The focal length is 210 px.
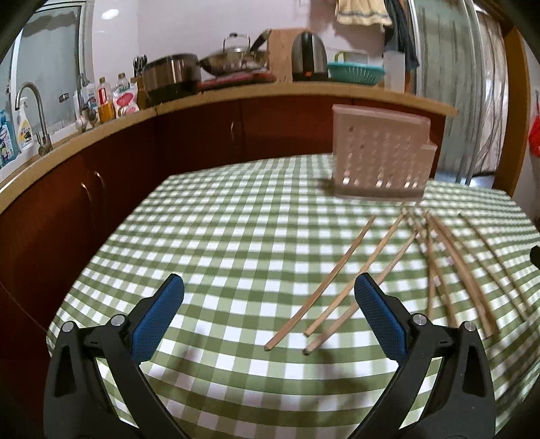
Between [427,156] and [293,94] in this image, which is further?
[293,94]

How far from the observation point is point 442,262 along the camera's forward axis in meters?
0.20

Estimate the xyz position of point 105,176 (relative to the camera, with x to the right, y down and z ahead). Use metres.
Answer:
(-0.498, -0.127, 0.477)

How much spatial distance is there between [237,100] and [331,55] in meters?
0.55

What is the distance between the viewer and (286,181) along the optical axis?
39.0cm

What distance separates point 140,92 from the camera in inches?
30.01

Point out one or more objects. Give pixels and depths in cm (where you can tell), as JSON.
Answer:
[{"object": "pale pink slotted utensil holder", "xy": [379, 152], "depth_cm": 26.8}, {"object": "sink tap", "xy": [41, 114]}, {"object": "green checked tablecloth", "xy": [236, 236], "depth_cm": 27.3}]

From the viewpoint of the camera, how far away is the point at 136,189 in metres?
0.63

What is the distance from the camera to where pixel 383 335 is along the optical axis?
0.07 meters

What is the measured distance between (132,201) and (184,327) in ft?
2.02

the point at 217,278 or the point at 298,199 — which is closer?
the point at 217,278

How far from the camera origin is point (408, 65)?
2.247 ft

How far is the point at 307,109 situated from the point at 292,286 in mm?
566

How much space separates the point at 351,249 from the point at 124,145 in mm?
712

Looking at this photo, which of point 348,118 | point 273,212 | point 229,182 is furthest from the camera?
point 229,182

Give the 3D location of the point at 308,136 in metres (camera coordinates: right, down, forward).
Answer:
(0.128, -0.267, 0.636)

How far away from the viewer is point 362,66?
632mm

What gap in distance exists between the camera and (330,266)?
22.0 cm
